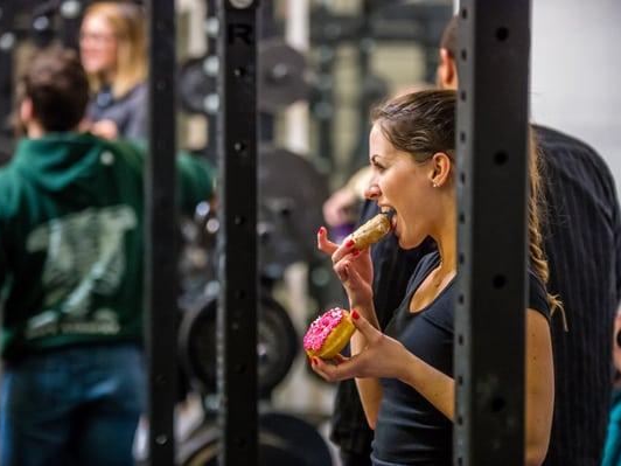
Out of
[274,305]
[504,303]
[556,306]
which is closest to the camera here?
[504,303]

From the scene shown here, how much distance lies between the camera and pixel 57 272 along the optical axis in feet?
18.4

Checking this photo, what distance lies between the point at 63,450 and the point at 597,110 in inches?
123

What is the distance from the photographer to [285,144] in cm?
1039

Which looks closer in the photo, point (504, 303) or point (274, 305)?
point (504, 303)

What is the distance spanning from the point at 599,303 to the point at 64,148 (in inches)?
120

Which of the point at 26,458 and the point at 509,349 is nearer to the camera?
the point at 509,349

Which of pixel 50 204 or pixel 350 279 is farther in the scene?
pixel 50 204

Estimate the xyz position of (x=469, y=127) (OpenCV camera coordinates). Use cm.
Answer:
(20, -13, 221)

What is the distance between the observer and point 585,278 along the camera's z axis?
110 inches

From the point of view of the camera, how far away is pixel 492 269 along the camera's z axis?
7.33ft

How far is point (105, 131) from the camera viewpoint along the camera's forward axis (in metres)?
7.15

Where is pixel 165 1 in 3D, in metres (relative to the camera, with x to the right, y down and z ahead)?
(-0.37, -0.59, 4.58)

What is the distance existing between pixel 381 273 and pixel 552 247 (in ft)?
0.84

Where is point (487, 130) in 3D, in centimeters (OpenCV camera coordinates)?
(22, -13, 221)

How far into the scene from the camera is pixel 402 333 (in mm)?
2552

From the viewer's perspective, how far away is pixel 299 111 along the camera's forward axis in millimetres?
9514

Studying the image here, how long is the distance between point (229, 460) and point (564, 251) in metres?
1.06

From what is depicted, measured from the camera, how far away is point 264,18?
7.54 m

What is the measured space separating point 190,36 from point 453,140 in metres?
6.79

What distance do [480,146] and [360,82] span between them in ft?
32.6

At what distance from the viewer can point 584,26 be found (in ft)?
9.57

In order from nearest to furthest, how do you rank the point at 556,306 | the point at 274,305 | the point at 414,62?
1. the point at 556,306
2. the point at 274,305
3. the point at 414,62
